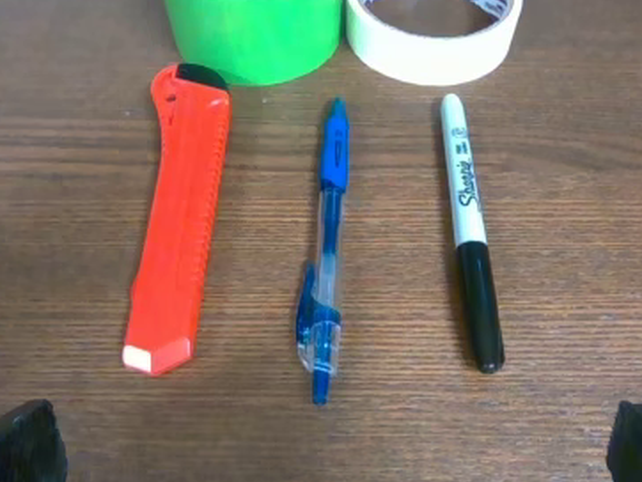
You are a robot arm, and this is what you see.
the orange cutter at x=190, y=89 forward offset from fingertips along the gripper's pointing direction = 19.1cm
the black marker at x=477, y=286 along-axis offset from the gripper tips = 11.3cm
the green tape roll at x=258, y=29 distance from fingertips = 20.9cm
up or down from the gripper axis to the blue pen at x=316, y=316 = down
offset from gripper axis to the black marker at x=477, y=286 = right 5.0cm and down 4.0cm
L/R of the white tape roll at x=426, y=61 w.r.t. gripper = right
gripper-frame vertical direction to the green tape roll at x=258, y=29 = up
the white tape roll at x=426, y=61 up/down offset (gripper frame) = up 2.5cm
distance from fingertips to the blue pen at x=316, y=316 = 11.3cm
